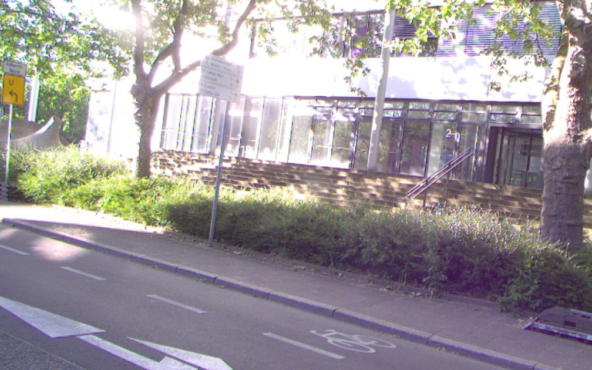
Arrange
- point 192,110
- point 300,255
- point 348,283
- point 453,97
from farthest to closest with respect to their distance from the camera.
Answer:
point 192,110
point 453,97
point 300,255
point 348,283

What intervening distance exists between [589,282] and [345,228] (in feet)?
13.3

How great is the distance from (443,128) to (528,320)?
673 inches

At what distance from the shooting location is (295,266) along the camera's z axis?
10.4 metres

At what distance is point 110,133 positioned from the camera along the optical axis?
100ft

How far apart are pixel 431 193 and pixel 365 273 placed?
8.31m

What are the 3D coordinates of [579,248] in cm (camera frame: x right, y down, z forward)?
(420, 90, 807)

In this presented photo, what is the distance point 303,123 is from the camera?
94.6ft

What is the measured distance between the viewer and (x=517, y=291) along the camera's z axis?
7838 millimetres

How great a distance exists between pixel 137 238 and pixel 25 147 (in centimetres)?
897

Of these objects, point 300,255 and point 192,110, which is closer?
point 300,255

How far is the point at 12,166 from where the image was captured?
17253 millimetres

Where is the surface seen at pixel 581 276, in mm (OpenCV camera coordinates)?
(3859, 1194, 7346)

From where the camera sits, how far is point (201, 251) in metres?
11.3

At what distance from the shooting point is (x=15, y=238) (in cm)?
1107

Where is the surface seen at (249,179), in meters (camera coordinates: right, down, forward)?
(-1.59, -0.18, 21.50)

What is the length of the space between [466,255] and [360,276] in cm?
189

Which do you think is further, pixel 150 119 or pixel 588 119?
pixel 150 119

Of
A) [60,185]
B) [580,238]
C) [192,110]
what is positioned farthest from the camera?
[192,110]

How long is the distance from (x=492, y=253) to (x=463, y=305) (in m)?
0.85

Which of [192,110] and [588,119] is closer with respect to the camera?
[588,119]

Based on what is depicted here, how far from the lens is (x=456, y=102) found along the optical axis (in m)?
22.7

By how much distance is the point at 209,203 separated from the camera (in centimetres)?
1274
